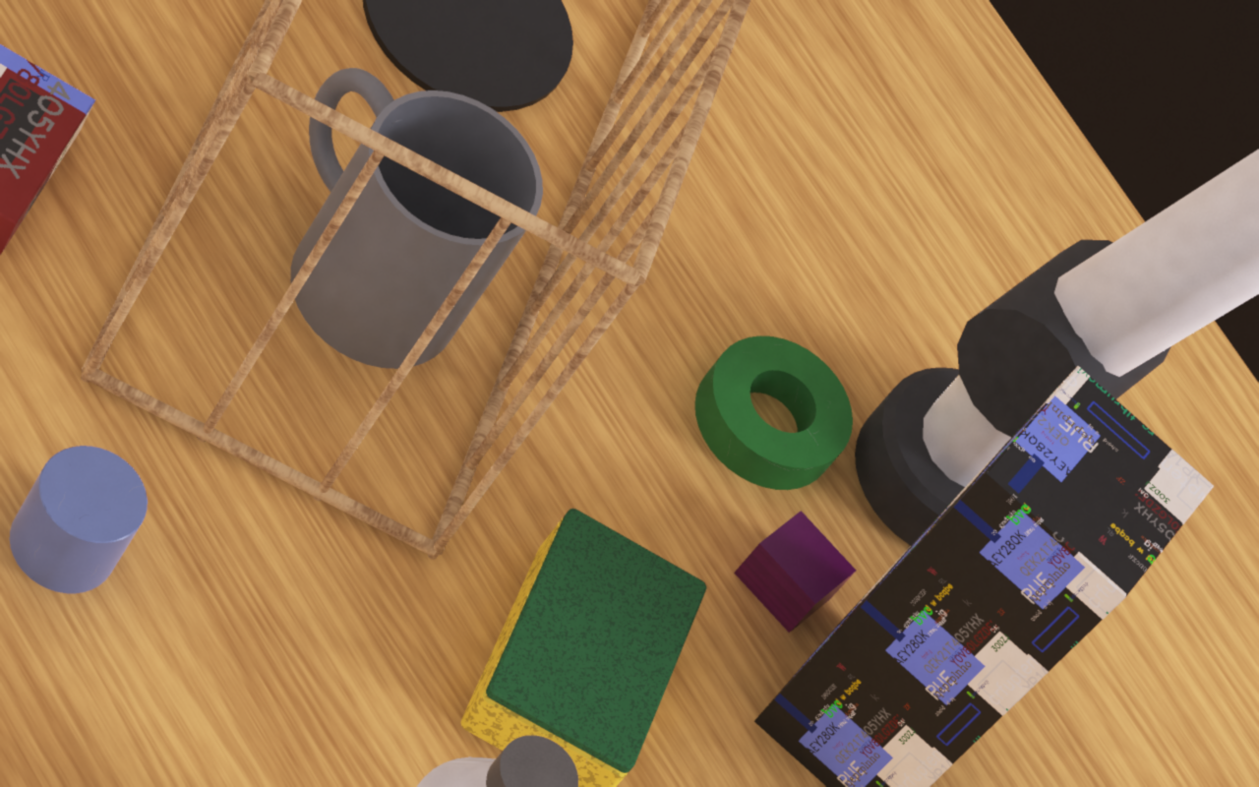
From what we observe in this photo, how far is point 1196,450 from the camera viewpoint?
5.907ft

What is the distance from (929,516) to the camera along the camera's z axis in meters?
1.675

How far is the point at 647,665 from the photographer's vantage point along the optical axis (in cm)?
156.2

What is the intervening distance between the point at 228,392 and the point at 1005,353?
324 millimetres

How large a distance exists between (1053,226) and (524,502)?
351mm

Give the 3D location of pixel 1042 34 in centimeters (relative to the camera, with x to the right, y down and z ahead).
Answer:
(24.7, -21.5, 232.0)

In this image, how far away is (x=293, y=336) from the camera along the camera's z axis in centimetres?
162.0

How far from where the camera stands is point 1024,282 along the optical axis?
63.80 inches

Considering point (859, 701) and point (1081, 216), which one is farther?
point (1081, 216)

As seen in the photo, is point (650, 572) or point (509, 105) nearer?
point (650, 572)

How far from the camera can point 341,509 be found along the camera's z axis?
1.578 metres

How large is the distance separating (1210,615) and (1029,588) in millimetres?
294

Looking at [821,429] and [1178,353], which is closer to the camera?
[821,429]

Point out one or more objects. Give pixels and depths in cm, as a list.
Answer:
- box (989, 595): 149.2 cm
- sponge (586, 649): 155.3 cm

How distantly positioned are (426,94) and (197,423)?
0.165 metres

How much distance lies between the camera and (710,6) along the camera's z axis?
5.986ft

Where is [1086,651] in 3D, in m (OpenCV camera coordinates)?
(0.202, 0.114, 1.707)

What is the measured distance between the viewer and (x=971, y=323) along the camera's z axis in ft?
5.297
